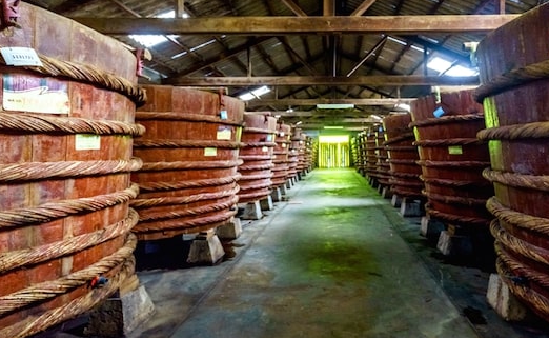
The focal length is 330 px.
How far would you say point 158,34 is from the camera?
507 centimetres

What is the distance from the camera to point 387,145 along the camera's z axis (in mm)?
6744

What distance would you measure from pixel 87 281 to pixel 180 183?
5.07 feet

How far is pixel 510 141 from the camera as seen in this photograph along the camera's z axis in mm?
1992

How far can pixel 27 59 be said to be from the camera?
1.45 metres

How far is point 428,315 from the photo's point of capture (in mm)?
2397

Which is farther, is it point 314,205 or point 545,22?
point 314,205

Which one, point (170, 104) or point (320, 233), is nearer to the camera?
point (170, 104)

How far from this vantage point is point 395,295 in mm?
2762

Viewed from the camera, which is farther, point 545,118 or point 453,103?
point 453,103

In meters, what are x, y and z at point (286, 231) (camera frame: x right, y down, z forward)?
(0.19, 0.98, 5.27)

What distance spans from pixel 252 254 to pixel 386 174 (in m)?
5.98

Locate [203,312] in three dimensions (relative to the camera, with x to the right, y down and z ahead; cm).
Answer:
(-53, 108, 251)

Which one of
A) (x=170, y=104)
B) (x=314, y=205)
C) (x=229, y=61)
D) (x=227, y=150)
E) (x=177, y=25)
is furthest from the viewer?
(x=229, y=61)

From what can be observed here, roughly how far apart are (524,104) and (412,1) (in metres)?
7.88

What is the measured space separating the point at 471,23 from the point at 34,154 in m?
5.45

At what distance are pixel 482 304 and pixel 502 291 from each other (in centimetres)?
26

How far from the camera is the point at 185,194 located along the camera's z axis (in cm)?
336

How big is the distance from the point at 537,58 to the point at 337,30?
139 inches

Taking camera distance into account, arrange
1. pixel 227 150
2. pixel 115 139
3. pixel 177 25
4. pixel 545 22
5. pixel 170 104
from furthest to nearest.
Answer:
1. pixel 177 25
2. pixel 227 150
3. pixel 170 104
4. pixel 115 139
5. pixel 545 22

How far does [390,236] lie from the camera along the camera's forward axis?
15.6 feet

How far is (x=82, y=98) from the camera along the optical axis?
5.78 ft

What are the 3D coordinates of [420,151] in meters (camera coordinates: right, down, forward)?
(1.91, -0.23, 4.33)
